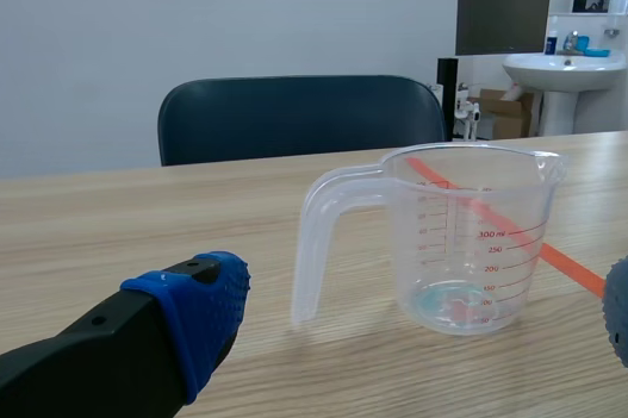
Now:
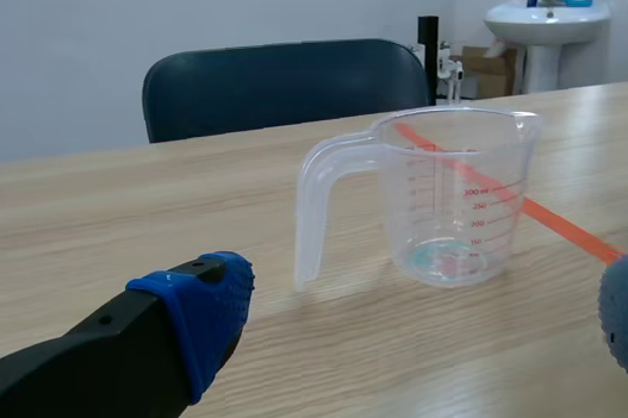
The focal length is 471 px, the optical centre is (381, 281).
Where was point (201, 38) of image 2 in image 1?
[226, 69]
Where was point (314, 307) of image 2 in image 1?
[309, 349]
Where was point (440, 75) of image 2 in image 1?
[457, 115]
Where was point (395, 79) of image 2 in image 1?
[411, 115]
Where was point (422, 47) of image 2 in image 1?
[440, 86]
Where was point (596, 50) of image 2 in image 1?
[612, 98]
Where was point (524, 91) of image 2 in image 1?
[541, 134]
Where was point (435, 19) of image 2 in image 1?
[455, 61]
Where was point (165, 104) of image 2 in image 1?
[180, 129]
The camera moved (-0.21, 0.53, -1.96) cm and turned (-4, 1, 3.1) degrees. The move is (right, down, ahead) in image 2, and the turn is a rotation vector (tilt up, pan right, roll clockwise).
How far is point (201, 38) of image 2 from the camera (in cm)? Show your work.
Match in image 1: (226, 69)
Lens distortion: small
Without the rotation = (226, 69) rotated by (4, -1, -3.1) degrees = (199, 36)
Disparity in x = 199 - 201 = -2 px, too small to triangulate
Estimated depth ≈ 172.8 cm
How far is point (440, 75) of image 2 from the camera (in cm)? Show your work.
Match in image 1: (457, 115)
Lens distortion: small
Without the rotation = (457, 115) rotated by (4, -1, -3.1) degrees = (440, 74)
Disparity in y = 74 - 75 = -1 px, too small to triangulate
Estimated depth ≈ 193.2 cm
